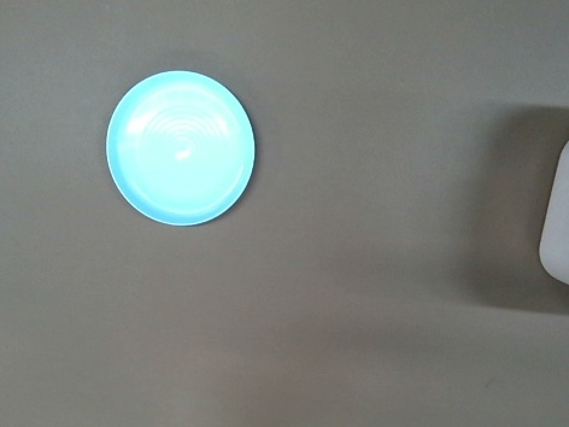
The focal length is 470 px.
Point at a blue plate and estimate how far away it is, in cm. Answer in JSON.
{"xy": [181, 138], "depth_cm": 58.5}
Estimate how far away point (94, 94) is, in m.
0.58
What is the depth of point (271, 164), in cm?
59.4
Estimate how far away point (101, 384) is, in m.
0.67
